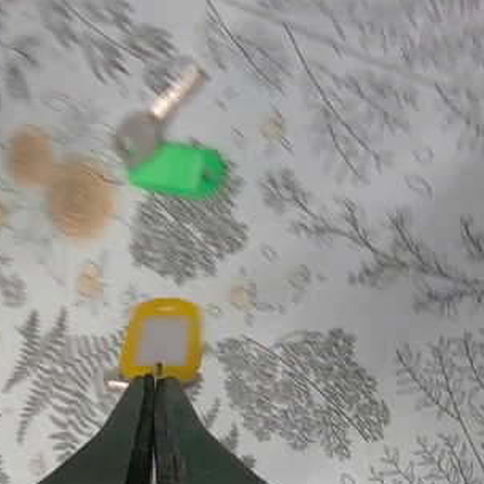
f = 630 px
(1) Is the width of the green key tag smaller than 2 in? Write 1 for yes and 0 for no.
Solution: 1
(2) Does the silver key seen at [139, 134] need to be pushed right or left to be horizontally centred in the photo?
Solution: right
